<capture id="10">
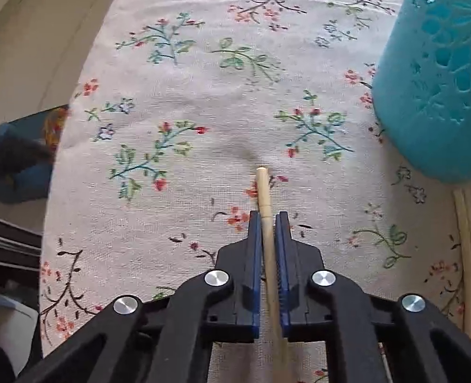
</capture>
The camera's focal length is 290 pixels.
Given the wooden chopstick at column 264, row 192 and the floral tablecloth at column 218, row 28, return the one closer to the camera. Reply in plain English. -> For the wooden chopstick at column 264, row 192 versus the floral tablecloth at column 218, row 28, closer to the camera is the wooden chopstick.
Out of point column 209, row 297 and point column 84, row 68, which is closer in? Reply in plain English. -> Checking point column 209, row 297 against point column 84, row 68, the one with less depth is point column 209, row 297.
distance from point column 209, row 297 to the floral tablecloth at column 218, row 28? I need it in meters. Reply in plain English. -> The estimated distance from the floral tablecloth at column 218, row 28 to point column 209, row 297 is 0.158 m.
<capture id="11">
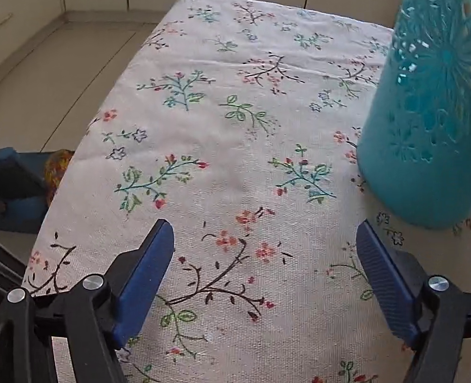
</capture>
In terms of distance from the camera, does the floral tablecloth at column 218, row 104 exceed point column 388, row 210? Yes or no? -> Yes
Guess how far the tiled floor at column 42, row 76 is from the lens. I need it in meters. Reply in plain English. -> The depth of the tiled floor at column 42, row 76 is 0.860 m.
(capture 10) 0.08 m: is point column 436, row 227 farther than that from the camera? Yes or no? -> Yes
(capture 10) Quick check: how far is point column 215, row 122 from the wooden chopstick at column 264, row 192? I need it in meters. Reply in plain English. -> From point column 215, row 122 to the wooden chopstick at column 264, row 192 it is 0.044 m.
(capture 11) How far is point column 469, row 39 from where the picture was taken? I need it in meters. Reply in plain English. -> The camera sees point column 469, row 39 at a depth of 0.071 m.
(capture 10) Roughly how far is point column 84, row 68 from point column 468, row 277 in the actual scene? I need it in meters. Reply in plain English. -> Straight-line distance, point column 84, row 68 to point column 468, row 277: 0.257 m.
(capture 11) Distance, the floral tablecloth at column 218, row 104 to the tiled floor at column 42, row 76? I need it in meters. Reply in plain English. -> The distance separating the floral tablecloth at column 218, row 104 and the tiled floor at column 42, row 76 is roughly 1.036 m.
